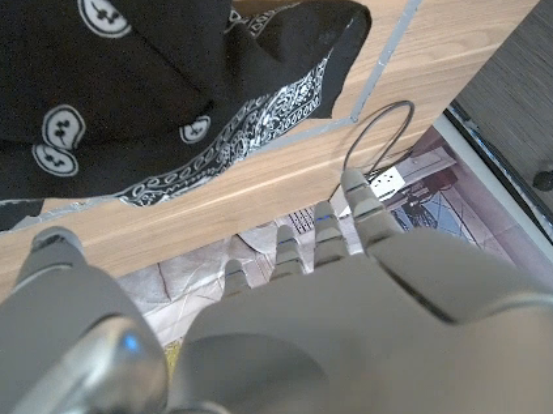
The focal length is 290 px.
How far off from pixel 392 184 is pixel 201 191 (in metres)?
0.434

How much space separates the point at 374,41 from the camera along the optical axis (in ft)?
1.082

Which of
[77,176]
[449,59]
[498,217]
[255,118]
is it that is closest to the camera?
[77,176]

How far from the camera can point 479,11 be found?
37.1 centimetres

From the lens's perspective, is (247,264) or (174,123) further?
(247,264)

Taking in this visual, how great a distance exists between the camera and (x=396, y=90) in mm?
436

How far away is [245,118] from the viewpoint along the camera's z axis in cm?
21.0

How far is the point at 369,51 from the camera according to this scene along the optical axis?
1.114 ft

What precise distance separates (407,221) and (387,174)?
0.126m

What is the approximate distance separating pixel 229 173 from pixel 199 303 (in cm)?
26.8

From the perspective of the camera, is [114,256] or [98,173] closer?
[98,173]

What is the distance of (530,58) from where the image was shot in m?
1.456

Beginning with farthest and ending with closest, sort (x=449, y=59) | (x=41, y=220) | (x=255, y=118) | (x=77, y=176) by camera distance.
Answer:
(x=449, y=59) → (x=41, y=220) → (x=255, y=118) → (x=77, y=176)

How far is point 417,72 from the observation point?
0.420 m

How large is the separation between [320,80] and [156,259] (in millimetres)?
431

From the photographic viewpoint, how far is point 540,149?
152.7 centimetres

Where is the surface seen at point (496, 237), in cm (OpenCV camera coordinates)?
(47.4, 6.0, 70.9)

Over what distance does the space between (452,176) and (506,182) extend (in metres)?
1.178

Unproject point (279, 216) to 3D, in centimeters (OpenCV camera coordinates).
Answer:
(0.1, 1.9, 65.4)

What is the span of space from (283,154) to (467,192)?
0.531m

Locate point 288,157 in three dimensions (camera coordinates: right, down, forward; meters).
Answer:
(0.015, -0.070, 0.453)

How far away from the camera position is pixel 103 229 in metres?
0.388

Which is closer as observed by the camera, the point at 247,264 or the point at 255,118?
the point at 255,118
